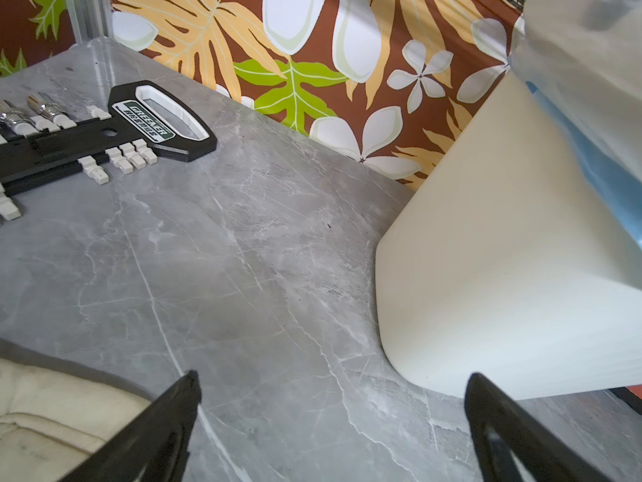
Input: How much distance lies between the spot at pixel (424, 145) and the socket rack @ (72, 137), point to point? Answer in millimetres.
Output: 502 mm
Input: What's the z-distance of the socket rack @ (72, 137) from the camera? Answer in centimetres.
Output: 28.3 cm
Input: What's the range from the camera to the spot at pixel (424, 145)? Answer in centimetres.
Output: 49.7 cm
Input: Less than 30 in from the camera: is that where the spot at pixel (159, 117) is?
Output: Yes
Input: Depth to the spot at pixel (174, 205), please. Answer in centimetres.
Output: 30.4 cm
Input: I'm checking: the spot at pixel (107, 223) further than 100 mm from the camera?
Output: Yes
